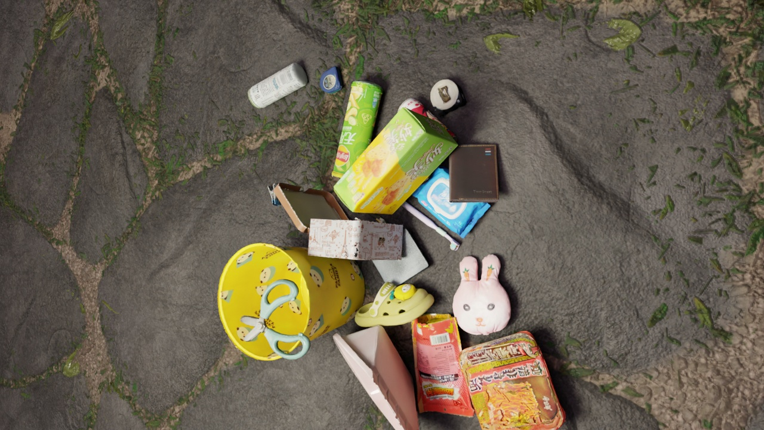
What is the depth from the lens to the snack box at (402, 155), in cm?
105.4
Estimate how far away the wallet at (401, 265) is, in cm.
119.0
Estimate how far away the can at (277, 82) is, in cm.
132.7
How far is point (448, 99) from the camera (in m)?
1.12
